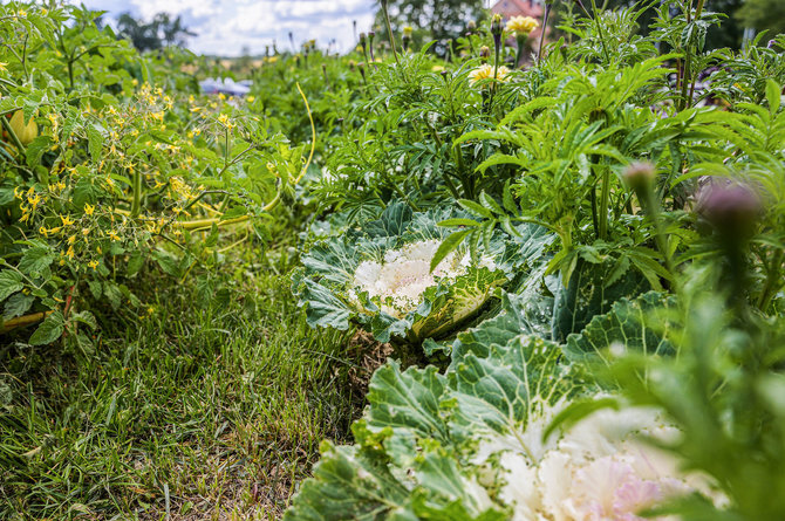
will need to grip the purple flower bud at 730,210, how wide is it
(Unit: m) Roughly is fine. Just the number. 0.03
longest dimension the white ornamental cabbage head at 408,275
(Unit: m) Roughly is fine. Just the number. 0.20
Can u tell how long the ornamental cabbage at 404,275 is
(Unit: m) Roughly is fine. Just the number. 0.34
